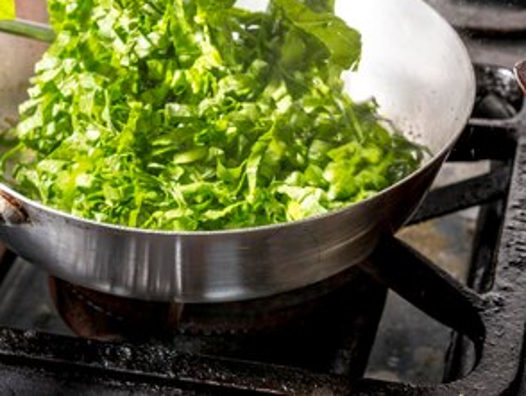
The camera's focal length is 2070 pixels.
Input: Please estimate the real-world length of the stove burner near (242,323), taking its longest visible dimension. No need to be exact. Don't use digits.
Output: Six inches.
